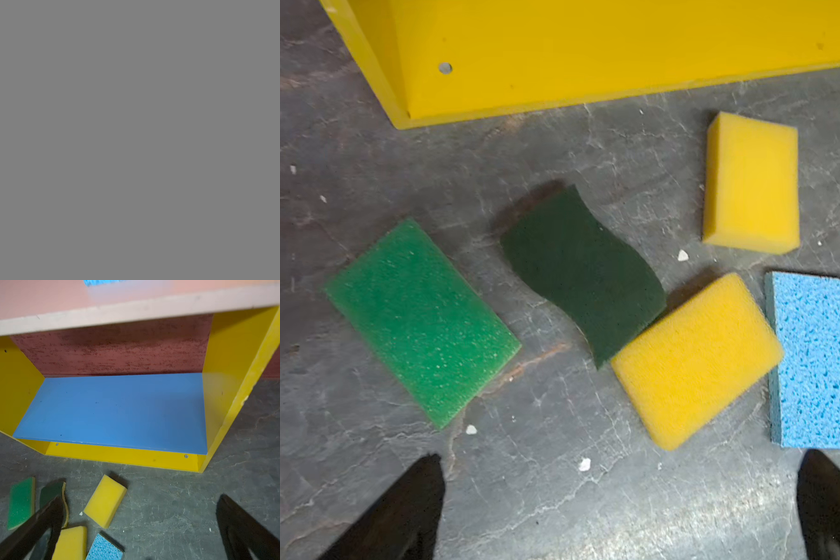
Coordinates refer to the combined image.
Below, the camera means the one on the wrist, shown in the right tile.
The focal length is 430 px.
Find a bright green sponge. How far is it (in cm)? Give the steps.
Position in the image: (420, 319)
Edge pixels: (365, 253), (481, 389)
Size in the image = √((481 - 365)² + (389 - 253)²) = 179 px
Real size ≈ 11.2 cm
Depth = focal length · real size / size in the image = 430 · 11.2 / 179 = 26.9 cm
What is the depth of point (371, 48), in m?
0.242
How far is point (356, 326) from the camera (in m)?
0.268
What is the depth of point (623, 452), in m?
0.300
